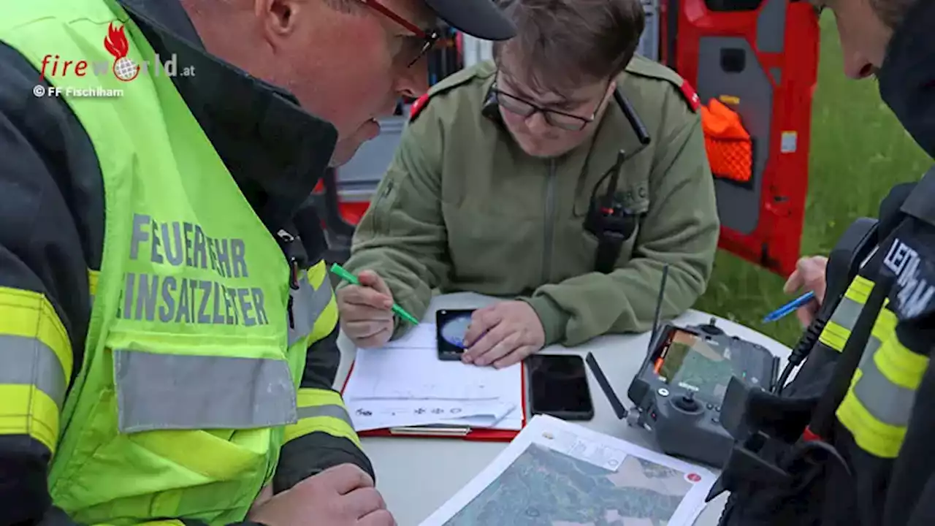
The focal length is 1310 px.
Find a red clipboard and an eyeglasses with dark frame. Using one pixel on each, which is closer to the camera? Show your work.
Red clipboard: at (450, 432), depth ≈ 155.9 cm
Eyeglasses with dark frame: at (546, 112), depth ≈ 180.3 cm
Compare the depths: 155.9 < 180.3
Closer: red clipboard
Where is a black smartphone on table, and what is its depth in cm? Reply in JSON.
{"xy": [559, 386], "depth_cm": 165.7}
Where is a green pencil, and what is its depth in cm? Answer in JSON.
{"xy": [356, 280], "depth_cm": 177.2}
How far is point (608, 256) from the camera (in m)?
1.95
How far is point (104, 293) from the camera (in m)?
1.14
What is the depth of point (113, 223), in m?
1.14
